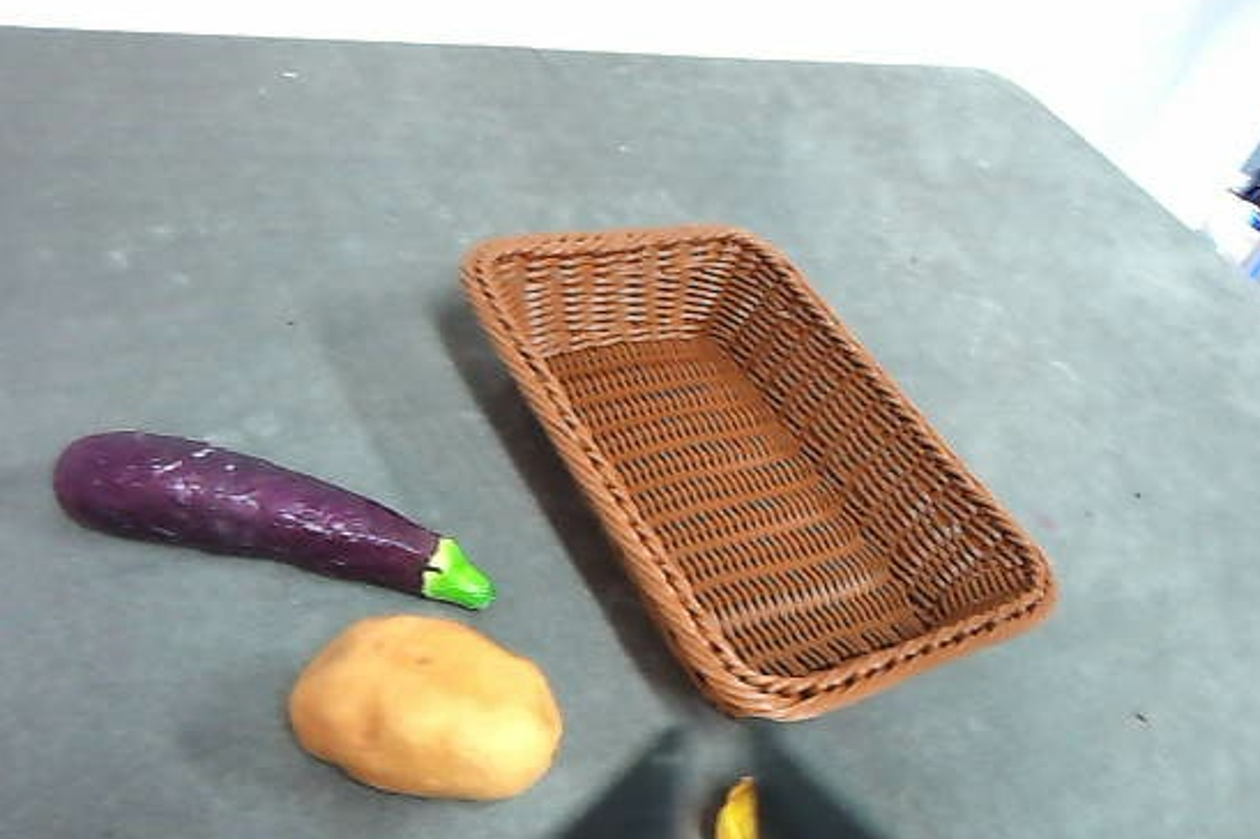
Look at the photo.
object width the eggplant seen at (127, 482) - 1.4 in
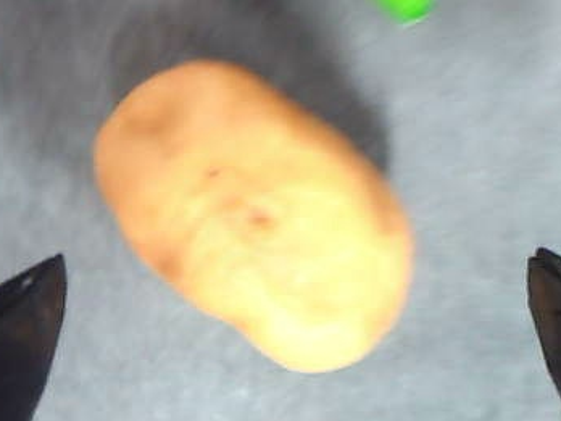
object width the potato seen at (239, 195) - 2.2 in
